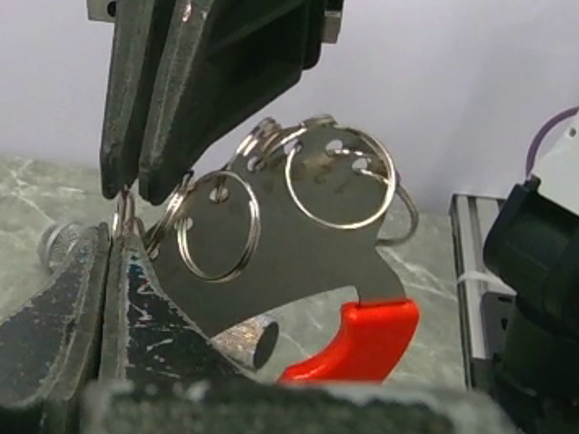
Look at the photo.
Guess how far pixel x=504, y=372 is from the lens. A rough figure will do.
It's about 54 centimetres away.
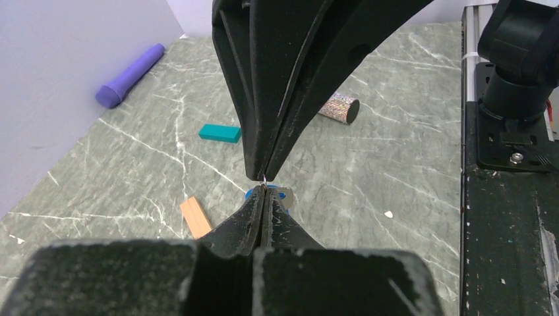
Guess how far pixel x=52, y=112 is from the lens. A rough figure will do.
It's about 56 centimetres away.
